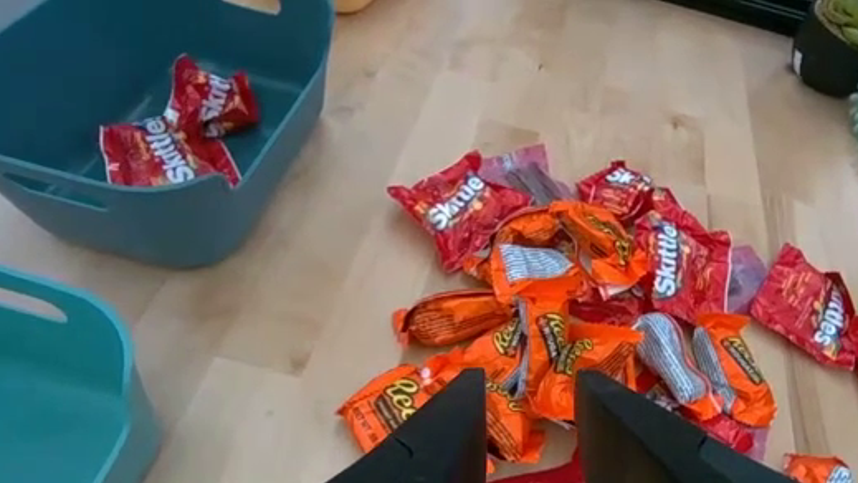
I'm trying to figure out which is farther from the gripper's fingertips, the crinkly red wrapper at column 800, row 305 or the smooth teal plastic bin at column 65, row 76. Which is it?

smooth teal plastic bin

When the crinkly red wrapper is moved to the red packet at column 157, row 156, is the motion up or down in the image?

up

Which side should the gripper move toward to increase its distance from the red packet?

right

Would the fingertips go beyond being level with the red packet if the gripper moved 100 mm the way it points? Answer yes or no.

No.

